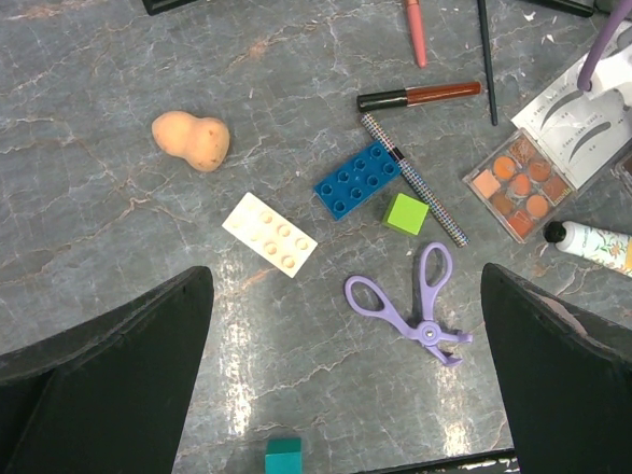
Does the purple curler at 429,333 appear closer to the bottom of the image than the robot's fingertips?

Yes.

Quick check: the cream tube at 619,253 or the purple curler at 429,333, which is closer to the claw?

The purple curler.

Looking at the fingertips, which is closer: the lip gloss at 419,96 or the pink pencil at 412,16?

The lip gloss.

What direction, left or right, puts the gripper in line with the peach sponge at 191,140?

Left.

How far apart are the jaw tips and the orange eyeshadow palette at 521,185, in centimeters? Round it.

27 centimetres.

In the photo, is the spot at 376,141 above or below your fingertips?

Above.

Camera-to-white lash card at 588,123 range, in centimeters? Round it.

39 centimetres.

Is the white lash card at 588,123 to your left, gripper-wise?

No.

